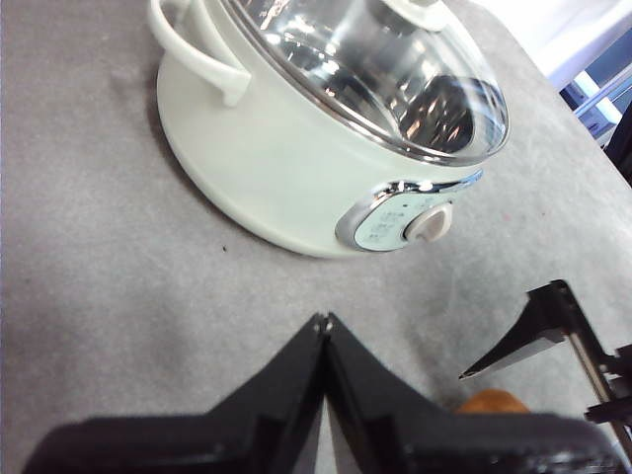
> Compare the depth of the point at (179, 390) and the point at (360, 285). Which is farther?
point at (360, 285)
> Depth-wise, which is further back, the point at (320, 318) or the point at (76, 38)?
point at (76, 38)
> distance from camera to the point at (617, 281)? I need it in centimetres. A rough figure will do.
60
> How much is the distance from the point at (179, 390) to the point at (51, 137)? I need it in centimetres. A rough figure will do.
19
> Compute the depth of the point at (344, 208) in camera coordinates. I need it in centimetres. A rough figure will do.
28
